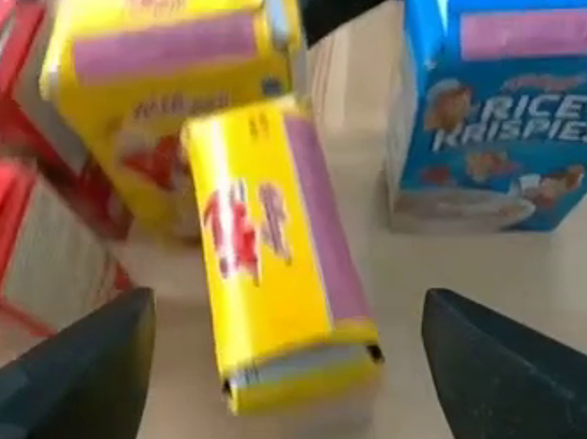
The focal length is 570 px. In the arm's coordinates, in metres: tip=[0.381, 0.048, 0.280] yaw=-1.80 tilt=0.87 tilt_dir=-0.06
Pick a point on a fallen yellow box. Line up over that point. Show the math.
Fallen yellow box: at (276, 259)
Where the gripper would land: (307, 344)
Error right in the picture ≈ -0.006 m
Error up in the picture ≈ 0.020 m
Picture right, in the arm's axes = (cos(yaw), sin(yaw)) = (cos(-1.80), sin(-1.80)) = (-0.227, -0.974)
Picture up, in the arm's axes = (-sin(yaw), cos(yaw)) = (0.974, -0.227)
Move = error right × picture right + error up × picture up = -0.006 × (-0.227, -0.974) + 0.020 × (0.974, -0.227) = (0.021, 0.001) m
New position = tip + move = (0.381, 0.048) + (0.021, 0.001) = (0.402, 0.049) m
Length of the move = √(0.021² + 0.001²) = 0.021 m
Already lined up (within 0.02 m)? 0.021 ≥ 0.02, so no
